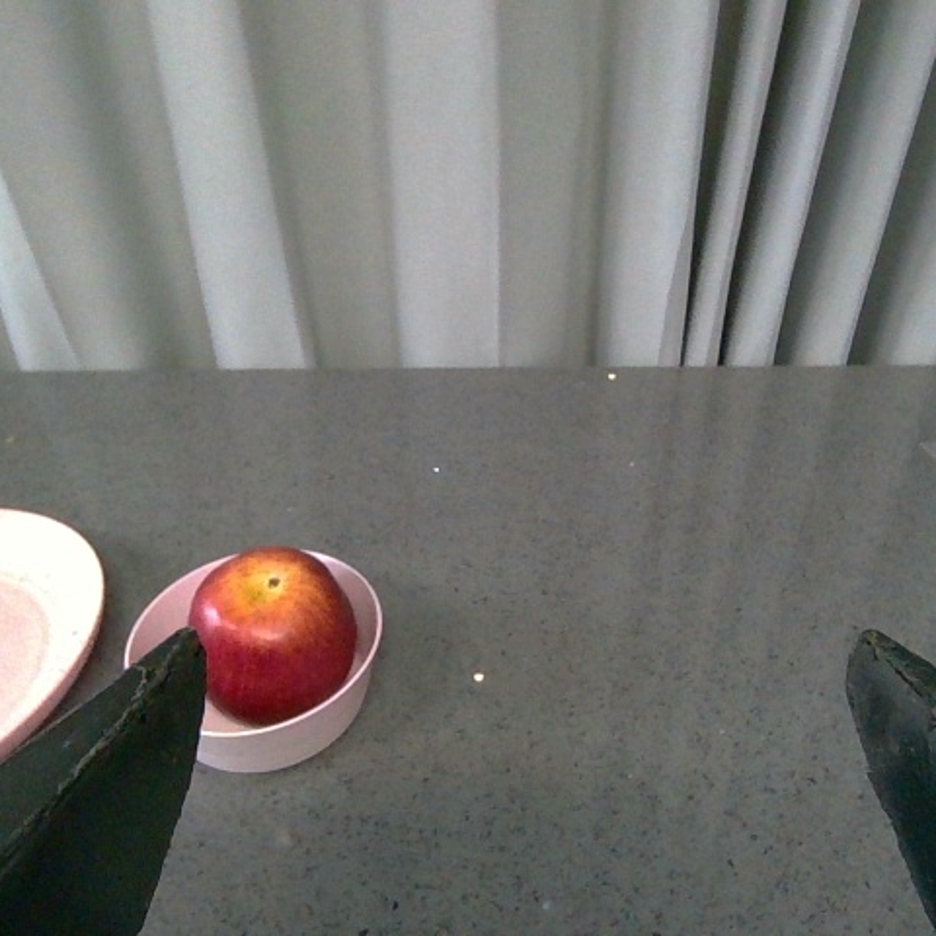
(1) My hand camera: how far up or down to the bowl seen at (234, 745) from my aim?
A. up 20.2cm
B. down 20.2cm
Solution: B
(2) Going 30cm along the direction the fingers point: short of the apple seen at (270, 613) still?
A. No
B. Yes
Solution: A
(3) would 38cm of forward travel leave the gripper short of the bowl seen at (234, 745)
A. Yes
B. No
Solution: B
